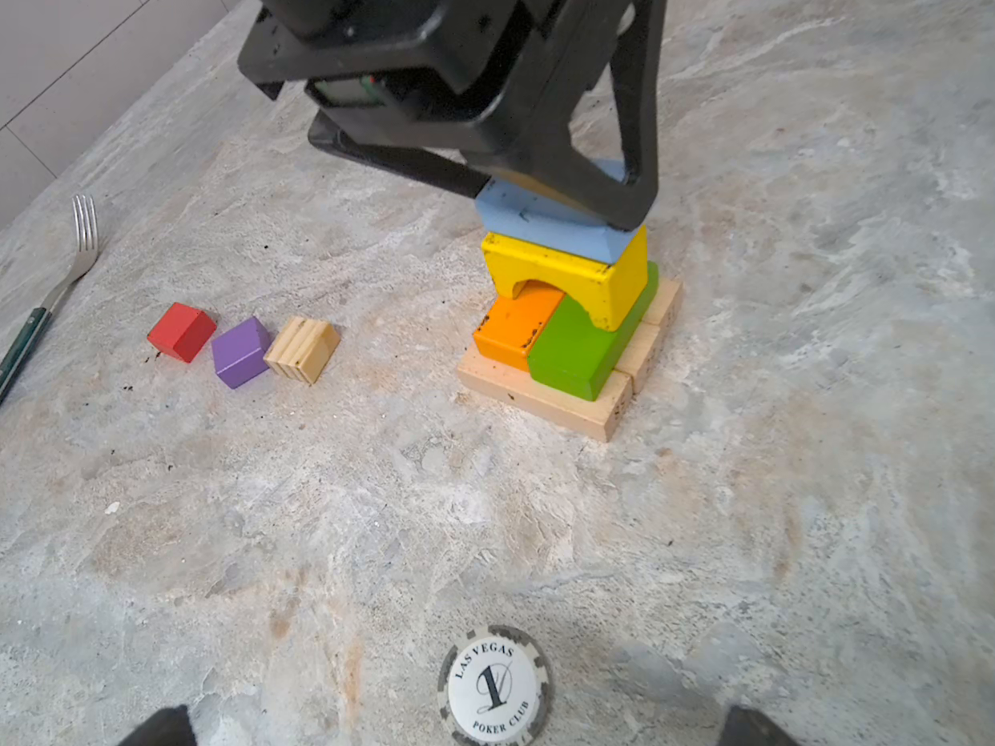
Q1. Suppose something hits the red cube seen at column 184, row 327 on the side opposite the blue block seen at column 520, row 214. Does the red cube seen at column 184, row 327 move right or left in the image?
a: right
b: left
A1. a

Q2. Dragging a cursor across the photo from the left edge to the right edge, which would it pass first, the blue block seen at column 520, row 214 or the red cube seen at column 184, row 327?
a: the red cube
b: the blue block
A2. a

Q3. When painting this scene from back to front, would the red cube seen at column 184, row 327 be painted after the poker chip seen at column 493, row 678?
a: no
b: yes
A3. a

